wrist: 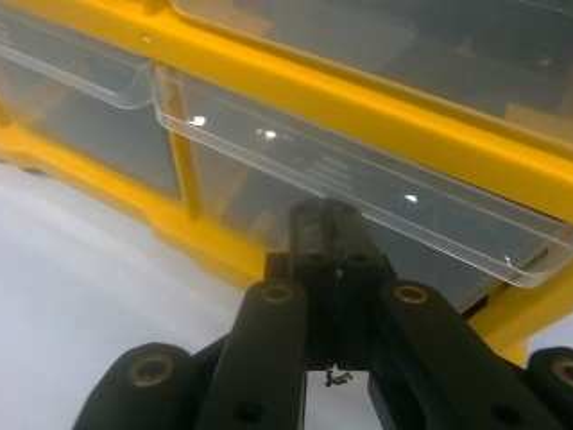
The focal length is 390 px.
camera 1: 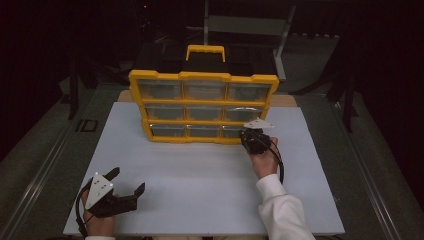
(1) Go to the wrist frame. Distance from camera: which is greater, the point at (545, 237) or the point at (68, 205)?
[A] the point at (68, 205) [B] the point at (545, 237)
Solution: [A] the point at (68, 205)
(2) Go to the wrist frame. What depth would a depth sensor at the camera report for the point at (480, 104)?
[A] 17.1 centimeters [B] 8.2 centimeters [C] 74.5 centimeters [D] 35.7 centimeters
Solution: [B] 8.2 centimeters
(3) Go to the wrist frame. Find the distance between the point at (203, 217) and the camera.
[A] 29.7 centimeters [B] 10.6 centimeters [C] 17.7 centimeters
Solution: [C] 17.7 centimeters
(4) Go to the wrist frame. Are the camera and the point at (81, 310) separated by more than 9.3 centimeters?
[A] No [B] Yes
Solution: [B] Yes
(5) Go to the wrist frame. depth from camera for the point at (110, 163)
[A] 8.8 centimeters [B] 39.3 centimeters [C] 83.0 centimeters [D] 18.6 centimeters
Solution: [D] 18.6 centimeters
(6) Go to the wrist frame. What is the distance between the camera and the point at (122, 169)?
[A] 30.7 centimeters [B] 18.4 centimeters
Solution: [B] 18.4 centimeters
